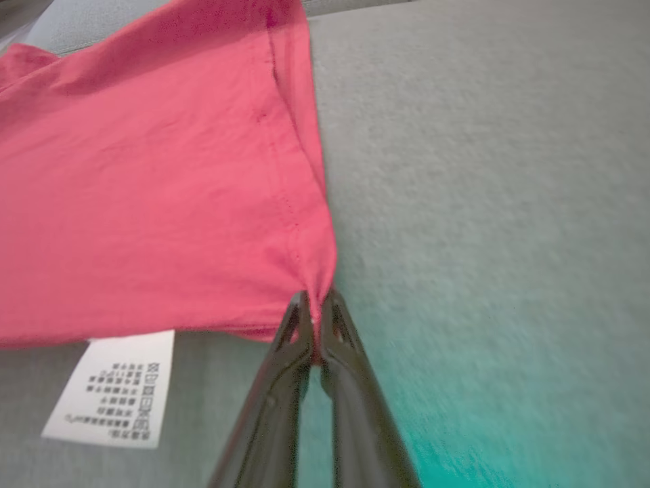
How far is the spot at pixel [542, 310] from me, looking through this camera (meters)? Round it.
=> I'd say 0.11 meters.
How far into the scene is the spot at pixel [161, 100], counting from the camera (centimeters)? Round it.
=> 19 centimeters or so.
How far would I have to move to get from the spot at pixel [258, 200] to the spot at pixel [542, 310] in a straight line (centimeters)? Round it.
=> Straight line: 11 centimeters.
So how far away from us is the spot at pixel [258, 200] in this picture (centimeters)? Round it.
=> It's about 13 centimeters away.
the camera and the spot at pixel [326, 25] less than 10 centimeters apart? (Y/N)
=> N
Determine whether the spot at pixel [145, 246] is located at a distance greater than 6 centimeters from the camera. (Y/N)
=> Y
